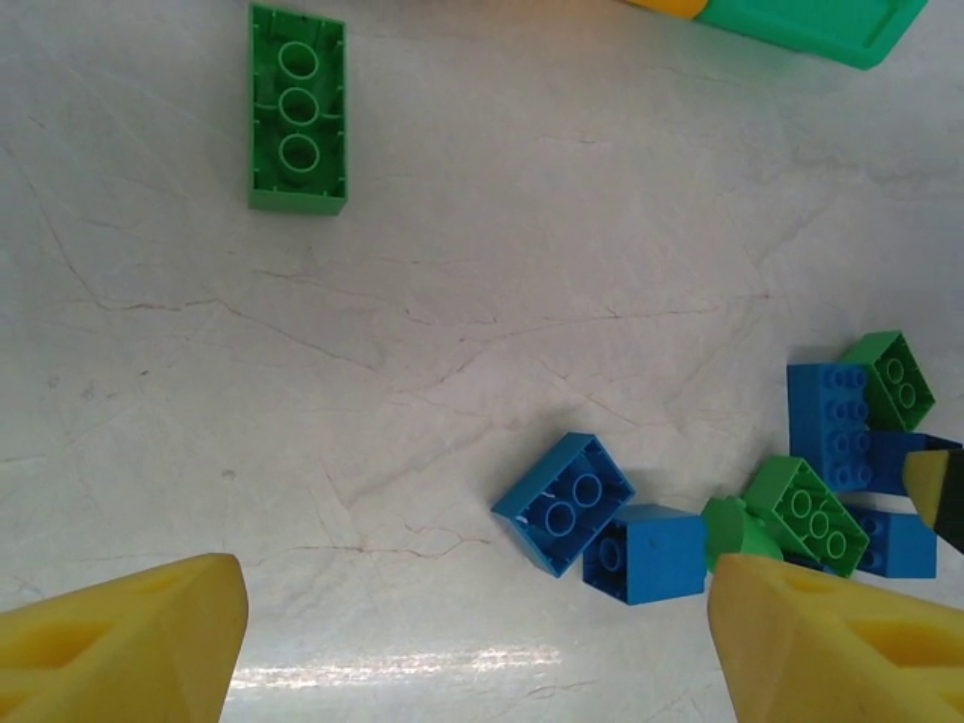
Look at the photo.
If I nudge the blue brick at pixel (567,497) away from the small green studded plastic brick at pixel (799,508), which way does it travel in the photo, right or left? -> left
Pushing the blue brick at pixel (567,497) over toward the small green studded plastic brick at pixel (799,508): left or right, camera view? -> right
